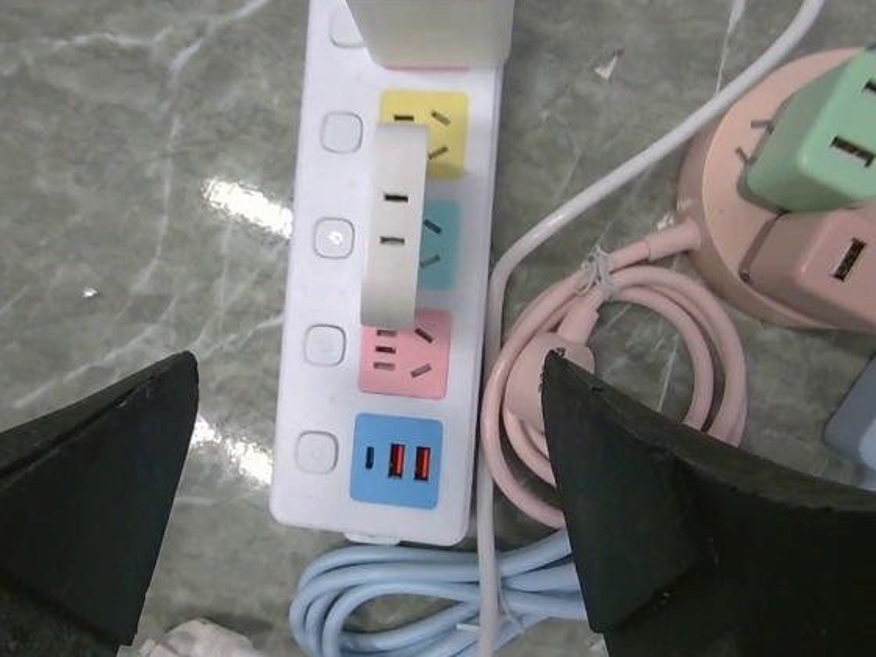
1. The plug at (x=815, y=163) right or left of gripper?
right
2. To be placed on the plug, does the power strip have to go down or up in the frame?
up
3. The plug stays where it is. Does the power strip need to be moved left or right to reach it?
right
